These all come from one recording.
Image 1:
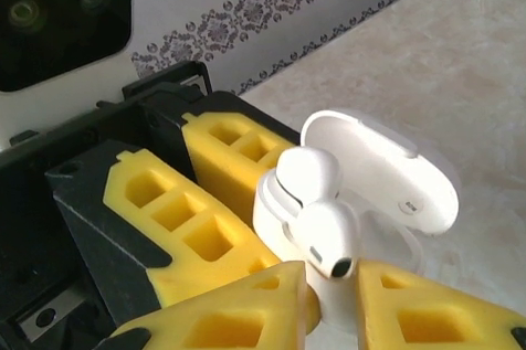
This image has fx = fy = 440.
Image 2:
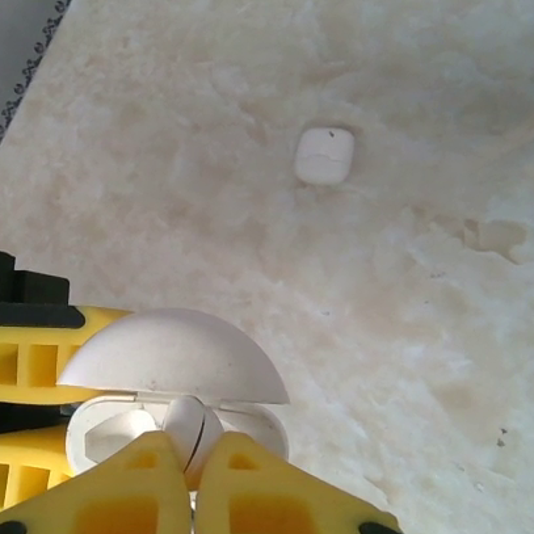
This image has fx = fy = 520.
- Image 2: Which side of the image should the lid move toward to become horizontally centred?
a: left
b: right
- b
